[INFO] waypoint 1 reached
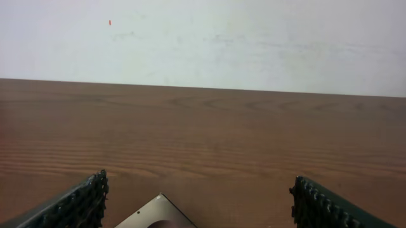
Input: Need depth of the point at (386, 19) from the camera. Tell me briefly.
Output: It's about 57 centimetres away.
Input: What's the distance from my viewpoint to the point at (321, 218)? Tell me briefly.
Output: Its depth is about 7 centimetres.
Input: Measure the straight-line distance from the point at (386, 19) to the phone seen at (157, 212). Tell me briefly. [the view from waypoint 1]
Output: Best guess: 75 centimetres.
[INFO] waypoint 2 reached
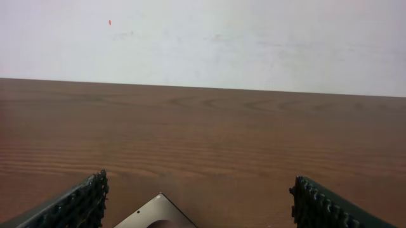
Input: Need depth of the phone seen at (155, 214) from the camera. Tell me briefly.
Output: 25 centimetres.
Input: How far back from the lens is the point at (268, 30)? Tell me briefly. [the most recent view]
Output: It's about 55 centimetres away.
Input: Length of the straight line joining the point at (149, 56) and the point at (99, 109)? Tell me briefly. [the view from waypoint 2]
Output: I get 19 centimetres.
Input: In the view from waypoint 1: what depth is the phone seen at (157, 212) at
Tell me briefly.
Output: About 25 centimetres from the camera.
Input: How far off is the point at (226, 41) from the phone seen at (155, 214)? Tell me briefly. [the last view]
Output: The distance is about 46 centimetres.
